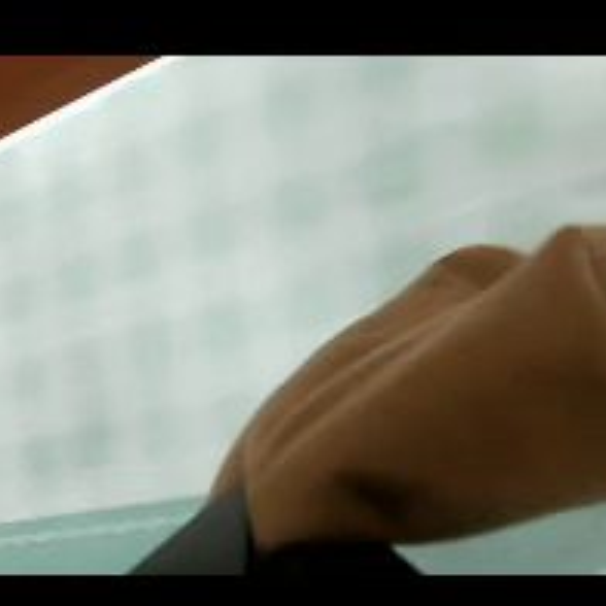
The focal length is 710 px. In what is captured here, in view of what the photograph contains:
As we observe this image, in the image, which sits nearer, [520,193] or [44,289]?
[520,193]

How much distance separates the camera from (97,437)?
0.641 m

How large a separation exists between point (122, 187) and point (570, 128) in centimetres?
36.7

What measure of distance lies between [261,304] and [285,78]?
0.177 metres

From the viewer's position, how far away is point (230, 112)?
1.918 ft

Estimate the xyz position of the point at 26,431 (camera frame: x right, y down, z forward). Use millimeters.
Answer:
(-273, 126, 680)

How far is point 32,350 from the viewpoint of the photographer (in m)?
0.676

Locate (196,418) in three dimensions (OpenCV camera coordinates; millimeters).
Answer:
(-91, 99, 594)

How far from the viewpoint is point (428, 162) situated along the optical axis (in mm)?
511

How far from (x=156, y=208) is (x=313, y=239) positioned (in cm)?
15.4

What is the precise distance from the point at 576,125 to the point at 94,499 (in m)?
0.502

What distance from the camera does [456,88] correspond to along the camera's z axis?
50.6 centimetres

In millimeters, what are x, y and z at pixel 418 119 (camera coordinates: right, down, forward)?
(81, -129, 514)

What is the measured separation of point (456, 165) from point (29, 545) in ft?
1.770

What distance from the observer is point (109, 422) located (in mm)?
635

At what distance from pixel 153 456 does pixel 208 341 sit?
11.9 cm

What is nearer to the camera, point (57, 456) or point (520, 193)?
point (520, 193)

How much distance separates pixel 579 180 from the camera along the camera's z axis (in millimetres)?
467

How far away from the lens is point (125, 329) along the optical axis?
62.7 centimetres

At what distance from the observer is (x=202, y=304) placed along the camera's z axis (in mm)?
593
